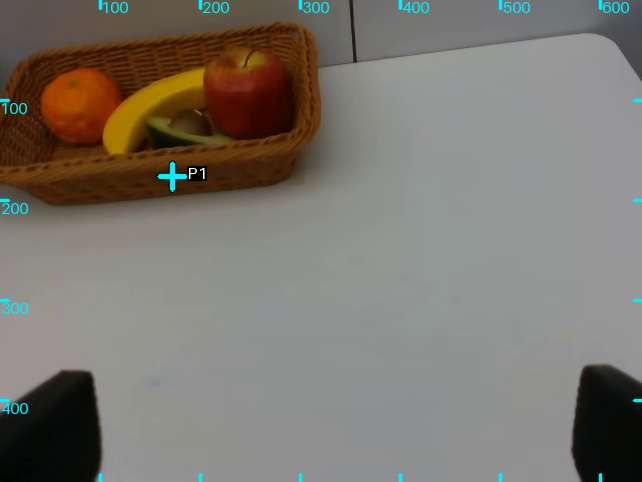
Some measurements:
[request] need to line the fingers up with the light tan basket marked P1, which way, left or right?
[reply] left
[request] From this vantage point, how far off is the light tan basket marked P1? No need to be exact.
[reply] 510mm
